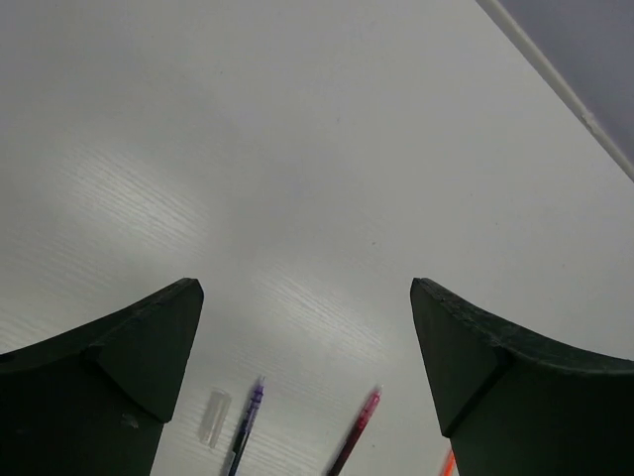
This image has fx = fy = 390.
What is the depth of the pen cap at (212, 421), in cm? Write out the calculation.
Real size ~ 4.5 cm
Edge pixels: (205, 443), (223, 391)
Size in pixels = sqrt((223 - 205)**2 + (443 - 391)**2) = 55 px
Depth = focal length * real size / size in pixels = 390 * 4.5 / 55 = 31.9 cm
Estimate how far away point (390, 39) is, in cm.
41.0
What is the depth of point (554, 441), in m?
0.06
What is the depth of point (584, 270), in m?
0.53
